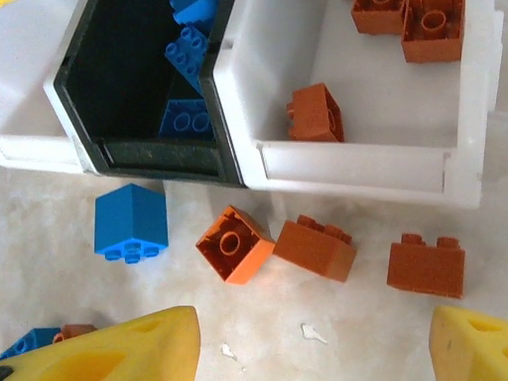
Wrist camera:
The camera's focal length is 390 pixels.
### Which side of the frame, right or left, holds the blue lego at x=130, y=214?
left

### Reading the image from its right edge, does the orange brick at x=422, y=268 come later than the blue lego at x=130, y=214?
no

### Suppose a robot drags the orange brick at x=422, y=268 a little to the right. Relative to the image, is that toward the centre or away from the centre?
away from the centre

